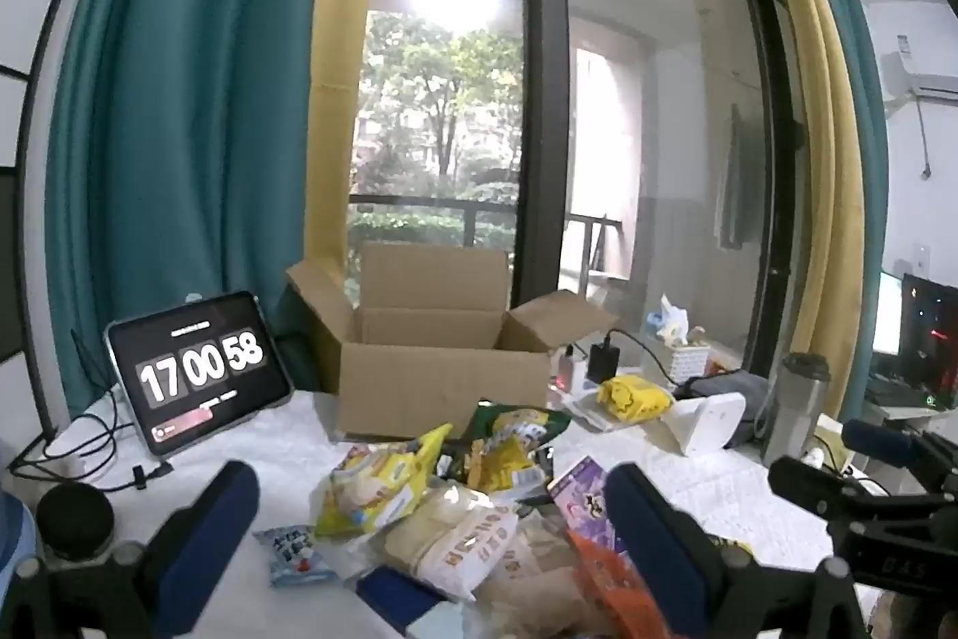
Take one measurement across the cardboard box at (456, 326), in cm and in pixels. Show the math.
Physical span ≈ 44.9 cm
Edge pixels: (320, 364), (574, 294)
Span in the image = √((574 − 320)² + (364 − 294)²) = 263 px
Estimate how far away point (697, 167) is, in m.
0.821
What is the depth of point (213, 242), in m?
0.534
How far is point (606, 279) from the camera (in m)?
0.864
